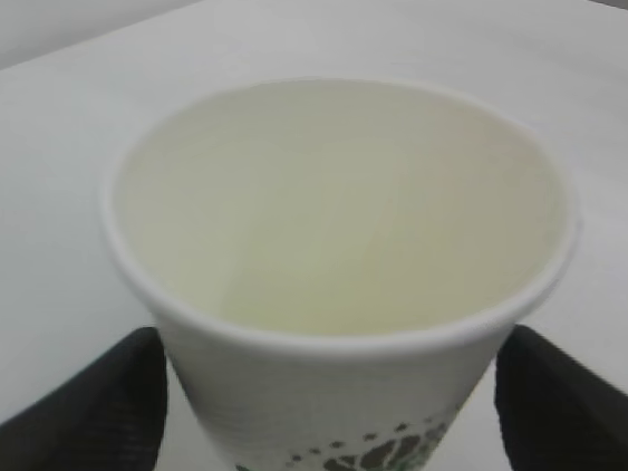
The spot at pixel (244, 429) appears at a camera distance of 8.9cm.
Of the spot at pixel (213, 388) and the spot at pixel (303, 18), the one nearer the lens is the spot at pixel (213, 388).
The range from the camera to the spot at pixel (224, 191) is 11.7cm.
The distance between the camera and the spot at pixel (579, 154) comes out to 31.7cm.
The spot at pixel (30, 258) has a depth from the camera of 23.3cm.
